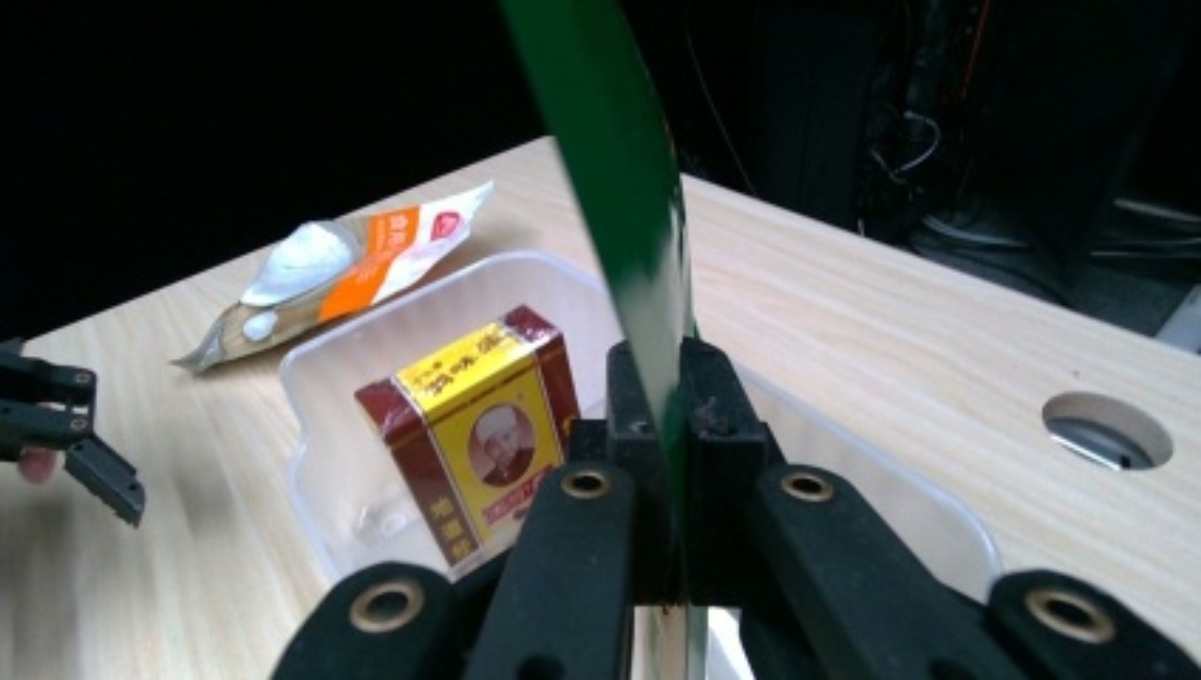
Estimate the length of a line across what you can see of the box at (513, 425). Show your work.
Physical size ≈ 5.6 cm
Opposite edges: (405, 482), (573, 394)
Apparent size = √((573 − 405)² + (482 − 394)²) = 190 px
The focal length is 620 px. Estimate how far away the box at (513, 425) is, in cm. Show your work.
Distance = focal length × physical size / apparent size = 620 × 5.6 / 190 = 18.3 cm
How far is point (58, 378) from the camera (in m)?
0.267
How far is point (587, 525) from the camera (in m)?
0.062
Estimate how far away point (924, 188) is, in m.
1.573
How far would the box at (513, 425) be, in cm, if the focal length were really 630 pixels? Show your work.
Distance = focal length × physical size / apparent size = 630 × 5.6 / 190 = 18.6 cm
